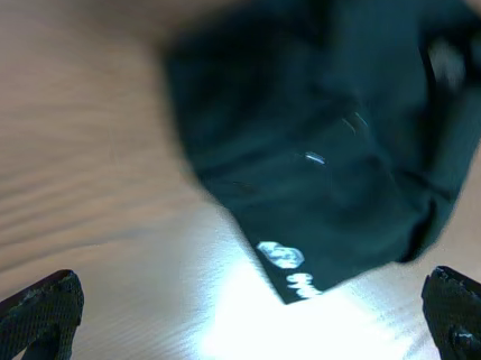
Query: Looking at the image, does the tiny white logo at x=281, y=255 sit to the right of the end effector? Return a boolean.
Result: true
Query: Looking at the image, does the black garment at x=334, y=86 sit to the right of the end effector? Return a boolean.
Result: true
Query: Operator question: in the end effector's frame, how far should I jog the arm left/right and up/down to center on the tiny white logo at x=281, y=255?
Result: Move 0.021 m to the right and 0.111 m down.
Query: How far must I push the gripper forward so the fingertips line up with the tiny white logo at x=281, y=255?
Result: The tiny white logo at x=281, y=255: 0.141 m.
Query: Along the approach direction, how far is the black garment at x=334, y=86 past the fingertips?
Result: 0.196 m in the pointing direction.
